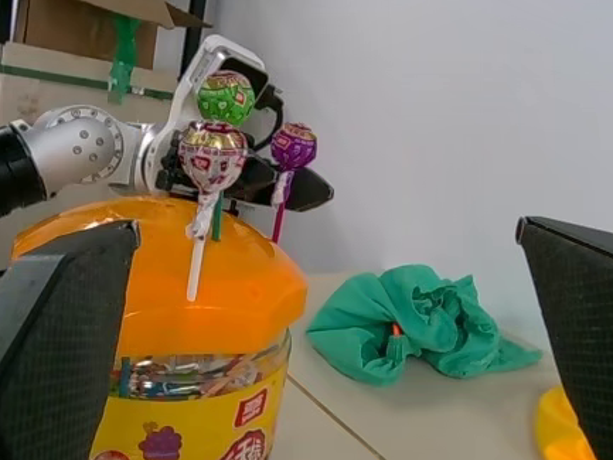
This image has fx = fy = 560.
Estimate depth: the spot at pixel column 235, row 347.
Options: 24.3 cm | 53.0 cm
24.3 cm

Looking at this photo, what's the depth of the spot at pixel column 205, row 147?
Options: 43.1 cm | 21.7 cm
21.7 cm

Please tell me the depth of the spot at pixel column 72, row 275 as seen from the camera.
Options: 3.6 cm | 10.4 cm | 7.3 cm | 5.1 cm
7.3 cm

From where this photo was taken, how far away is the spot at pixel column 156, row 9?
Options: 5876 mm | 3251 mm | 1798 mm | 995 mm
995 mm

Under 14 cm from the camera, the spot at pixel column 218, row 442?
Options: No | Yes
No

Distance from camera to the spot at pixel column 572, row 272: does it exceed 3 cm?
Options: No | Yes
Yes

